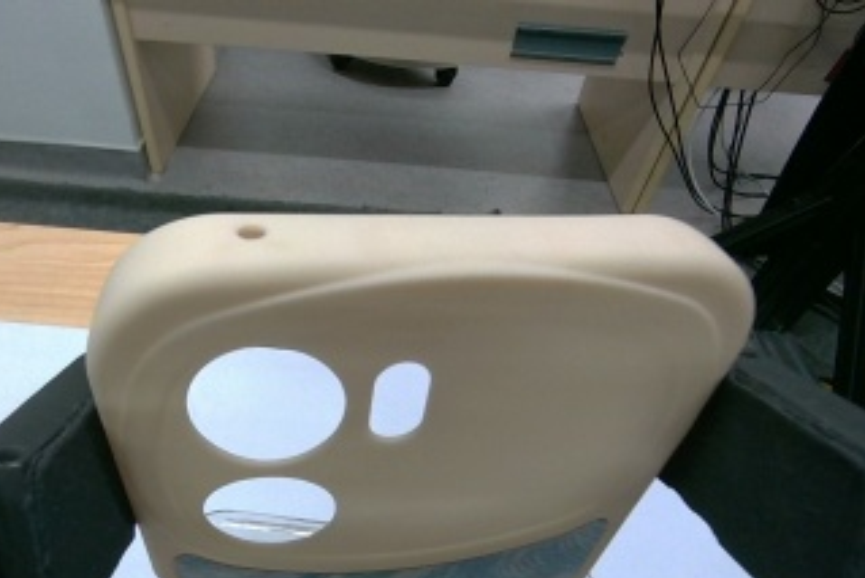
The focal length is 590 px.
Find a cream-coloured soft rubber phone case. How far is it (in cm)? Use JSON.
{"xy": [568, 318], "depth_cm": 6.7}
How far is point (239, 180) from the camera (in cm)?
147.6
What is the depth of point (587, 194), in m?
1.508
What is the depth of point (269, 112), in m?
1.706
